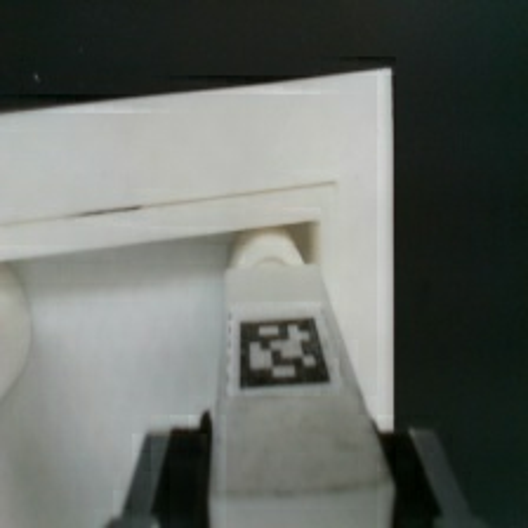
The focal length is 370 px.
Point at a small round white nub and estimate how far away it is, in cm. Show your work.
Position in the image: (269, 246)
Edge pixels: (233, 249), (294, 246)
Size in pixels = sqrt((294 - 233)^2 + (249 - 246)^2) = 61 px
True size: about 2.3 cm
Depth = focal length * true size / size in pixels = 370 * 2.3 / 61 = 14.0 cm
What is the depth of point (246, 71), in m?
0.155
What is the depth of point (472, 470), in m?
0.182
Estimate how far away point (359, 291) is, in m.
0.140
